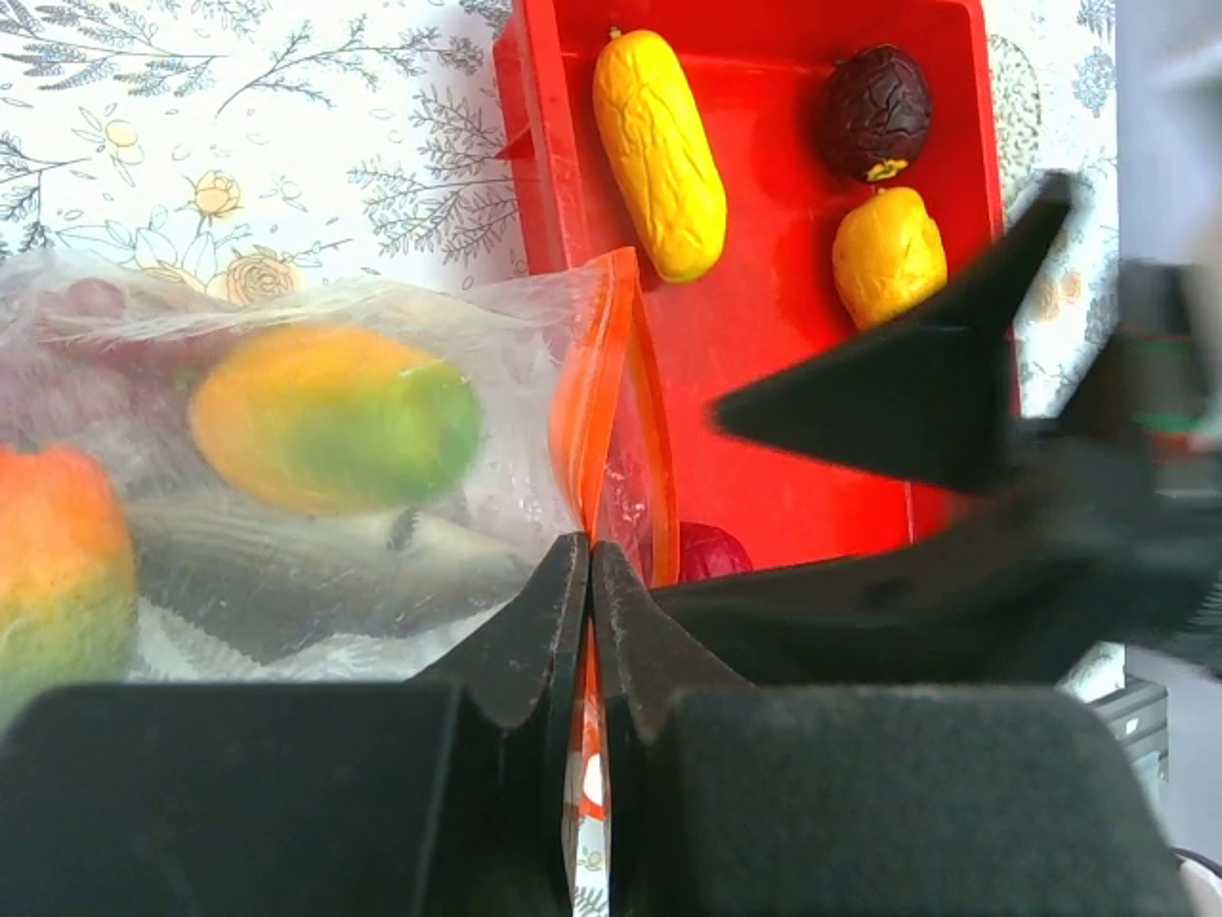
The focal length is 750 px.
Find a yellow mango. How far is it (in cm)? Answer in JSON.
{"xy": [652, 128], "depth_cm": 35.5}
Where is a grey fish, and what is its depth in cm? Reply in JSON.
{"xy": [273, 581], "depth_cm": 29.0}
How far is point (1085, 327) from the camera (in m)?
0.617
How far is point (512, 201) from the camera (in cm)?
37.0
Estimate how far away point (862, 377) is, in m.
0.225
